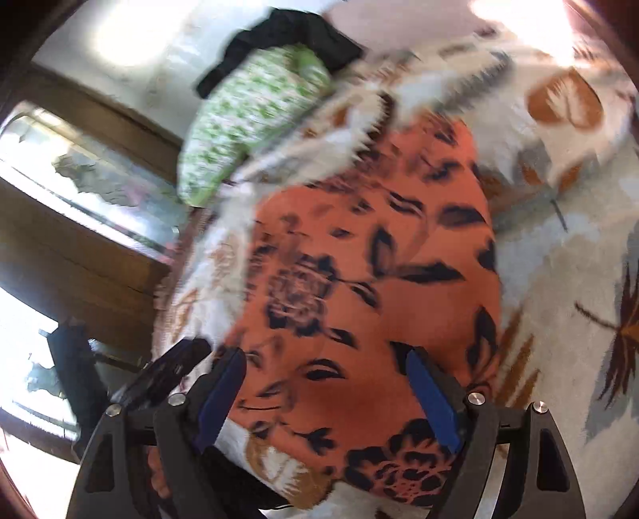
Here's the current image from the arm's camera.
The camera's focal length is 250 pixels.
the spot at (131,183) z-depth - 78.3 cm
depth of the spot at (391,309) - 13.6 cm
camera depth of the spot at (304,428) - 14.1 cm
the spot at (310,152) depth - 36.8 cm
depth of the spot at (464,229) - 12.0 cm
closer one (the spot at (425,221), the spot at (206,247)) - the spot at (425,221)
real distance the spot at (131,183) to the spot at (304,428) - 119.2 cm
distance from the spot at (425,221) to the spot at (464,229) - 2.6 cm
